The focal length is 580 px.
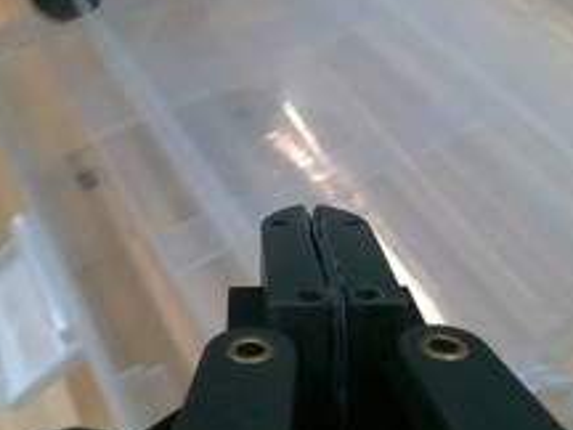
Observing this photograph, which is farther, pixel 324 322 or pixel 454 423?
pixel 324 322

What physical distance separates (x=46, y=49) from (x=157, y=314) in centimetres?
16.7

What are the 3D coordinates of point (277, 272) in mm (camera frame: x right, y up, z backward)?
(-1, -9, -87)

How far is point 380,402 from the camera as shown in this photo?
78 millimetres

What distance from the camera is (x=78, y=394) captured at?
0.297 m

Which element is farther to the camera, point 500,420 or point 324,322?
point 324,322

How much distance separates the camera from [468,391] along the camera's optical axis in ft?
0.202

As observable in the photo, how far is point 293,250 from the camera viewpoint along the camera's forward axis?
95mm

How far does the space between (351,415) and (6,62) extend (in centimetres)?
31.1

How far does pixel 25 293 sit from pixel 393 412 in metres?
0.221

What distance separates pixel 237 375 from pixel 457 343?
27 mm

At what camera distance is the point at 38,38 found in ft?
1.061

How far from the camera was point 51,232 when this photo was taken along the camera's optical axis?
0.801 feet

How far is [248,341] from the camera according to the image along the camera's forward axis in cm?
7.1

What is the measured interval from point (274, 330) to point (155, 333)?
10.07 inches

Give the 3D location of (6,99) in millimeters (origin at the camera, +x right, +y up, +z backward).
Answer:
(-150, 62, -301)

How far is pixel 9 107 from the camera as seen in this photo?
0.974 ft

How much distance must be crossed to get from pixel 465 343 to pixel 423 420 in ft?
0.042

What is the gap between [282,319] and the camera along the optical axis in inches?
3.07

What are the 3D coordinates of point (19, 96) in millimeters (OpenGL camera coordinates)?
(-148, 66, -313)
